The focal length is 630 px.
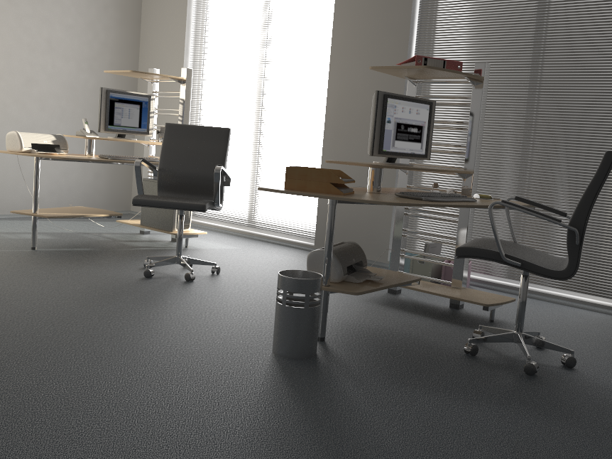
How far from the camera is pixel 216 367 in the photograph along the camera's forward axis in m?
2.67

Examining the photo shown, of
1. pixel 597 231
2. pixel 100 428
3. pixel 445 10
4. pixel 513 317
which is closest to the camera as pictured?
pixel 100 428

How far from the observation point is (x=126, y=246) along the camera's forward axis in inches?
210

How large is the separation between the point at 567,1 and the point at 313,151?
258 centimetres

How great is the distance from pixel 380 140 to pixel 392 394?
161 cm

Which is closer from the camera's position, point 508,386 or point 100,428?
point 100,428

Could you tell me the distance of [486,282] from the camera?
481cm

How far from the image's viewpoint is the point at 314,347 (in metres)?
2.91

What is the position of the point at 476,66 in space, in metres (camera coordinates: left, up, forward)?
(-1.06, 1.02, 3.88)

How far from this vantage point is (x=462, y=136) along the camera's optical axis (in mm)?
4946

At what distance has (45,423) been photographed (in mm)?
2059

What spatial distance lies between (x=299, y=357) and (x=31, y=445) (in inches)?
48.6

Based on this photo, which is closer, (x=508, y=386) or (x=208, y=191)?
(x=508, y=386)

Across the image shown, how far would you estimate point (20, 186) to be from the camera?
256 inches

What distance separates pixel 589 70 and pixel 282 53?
2981 mm

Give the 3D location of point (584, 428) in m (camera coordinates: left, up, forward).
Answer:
(-1.04, -0.74, 2.35)

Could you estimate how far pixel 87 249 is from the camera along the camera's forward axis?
505cm

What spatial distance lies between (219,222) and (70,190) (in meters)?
1.67

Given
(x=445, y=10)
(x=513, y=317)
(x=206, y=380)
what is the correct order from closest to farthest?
(x=206, y=380), (x=513, y=317), (x=445, y=10)

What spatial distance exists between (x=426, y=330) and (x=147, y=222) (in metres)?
3.04

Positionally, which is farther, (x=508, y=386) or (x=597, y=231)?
(x=597, y=231)

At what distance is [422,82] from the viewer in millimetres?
4149

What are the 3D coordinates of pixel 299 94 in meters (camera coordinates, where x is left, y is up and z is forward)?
(0.06, 1.32, 6.10)
